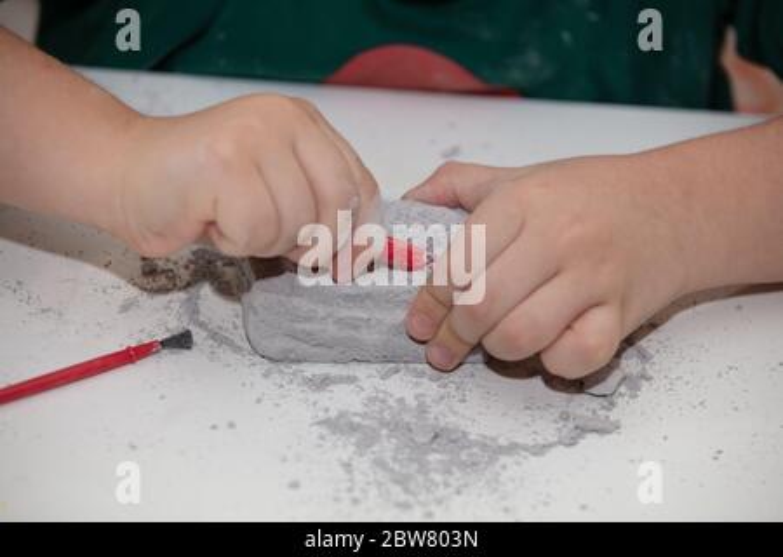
Operator: Tell me the distance between the camera and the gray plaster block at pixel [341, 308]. I need it in millimeters. Answer in JSON.
Robot: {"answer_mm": 514}
Operator: What is the depth value of pixel [566, 110] in millimeters? Answer in JSON.
Robot: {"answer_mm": 660}
Operator: In this picture, how far from the camera is pixel [272, 437] in millimeters? Answer in JSON.
Robot: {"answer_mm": 479}
Operator: what depth is pixel [260, 18] at
I need it in millimeters. Answer in JSON.
Robot: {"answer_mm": 648}
Operator: Camera-to-pixel [388, 129] range in millimeters? Answer in JSON.
Robot: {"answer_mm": 637}
